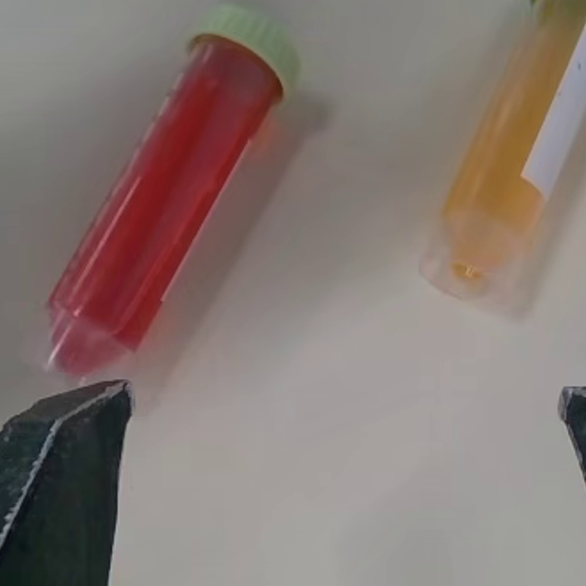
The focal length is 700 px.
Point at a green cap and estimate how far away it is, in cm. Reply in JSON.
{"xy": [239, 25], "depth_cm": 20.7}
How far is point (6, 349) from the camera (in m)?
0.205
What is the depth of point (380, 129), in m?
0.230
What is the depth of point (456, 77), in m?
0.236
